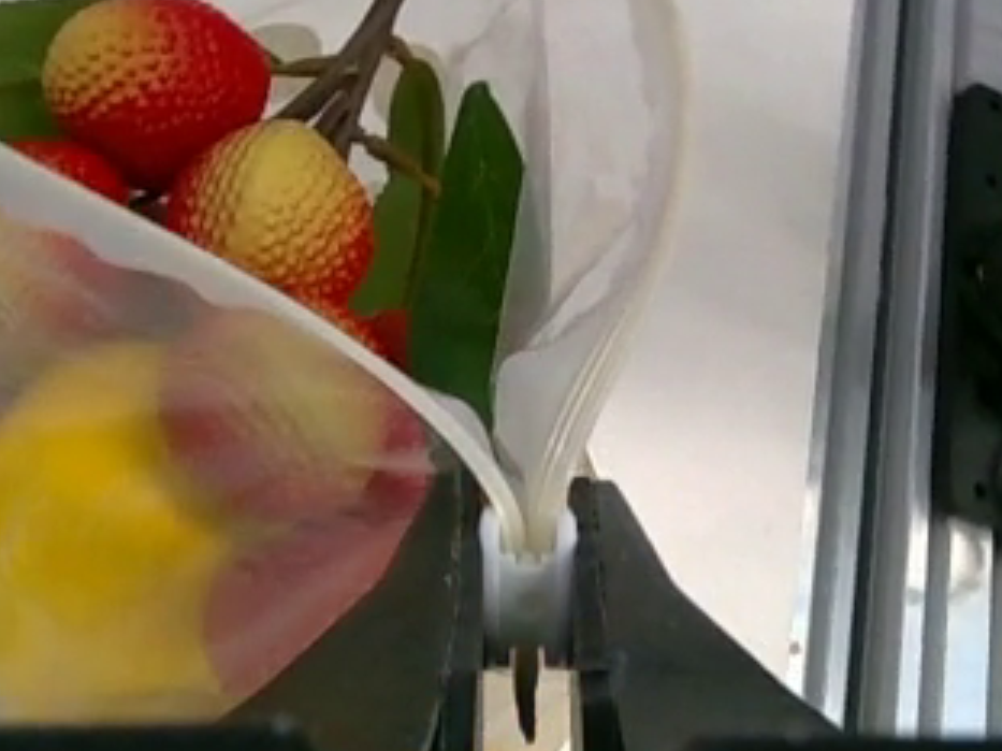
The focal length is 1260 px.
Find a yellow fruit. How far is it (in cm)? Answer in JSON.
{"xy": [272, 198], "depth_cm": 20.1}
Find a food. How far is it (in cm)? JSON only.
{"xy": [149, 75], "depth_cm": 21.3}
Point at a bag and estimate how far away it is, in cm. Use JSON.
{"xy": [127, 456], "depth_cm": 17.9}
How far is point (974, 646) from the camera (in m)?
0.459
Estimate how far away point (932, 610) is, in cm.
45.8
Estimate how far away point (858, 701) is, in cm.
44.1
